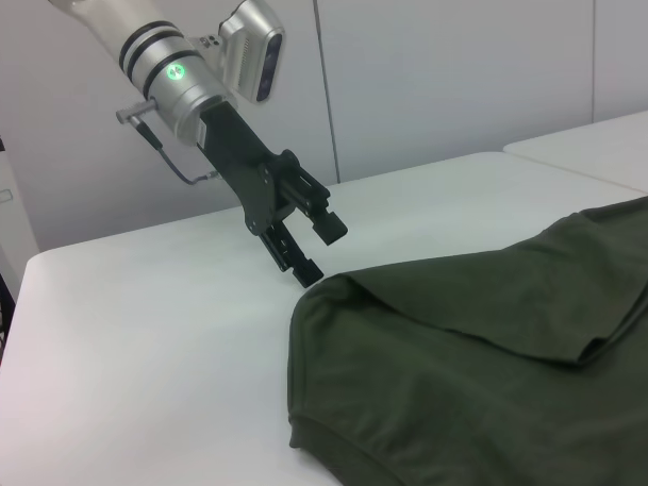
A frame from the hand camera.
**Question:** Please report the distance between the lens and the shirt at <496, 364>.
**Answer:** Roughly 0.395 metres

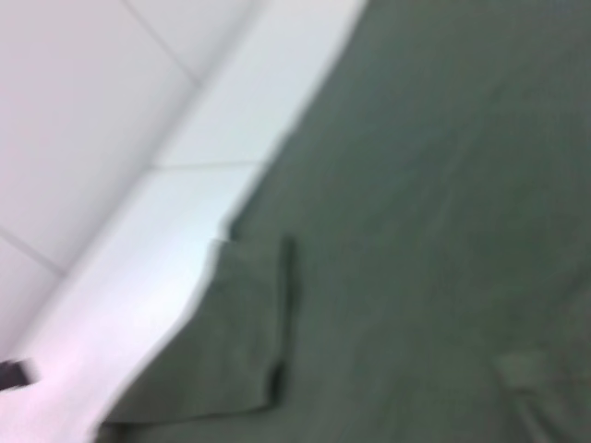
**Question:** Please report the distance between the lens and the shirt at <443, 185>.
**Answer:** Roughly 0.477 metres

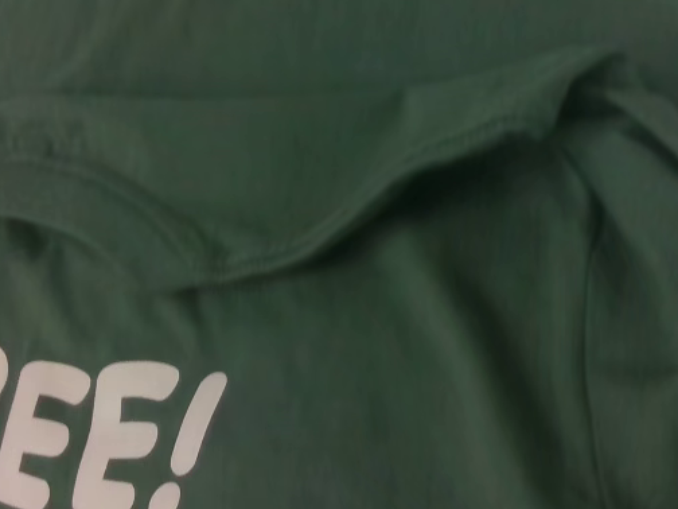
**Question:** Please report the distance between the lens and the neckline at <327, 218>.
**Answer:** Roughly 0.274 metres

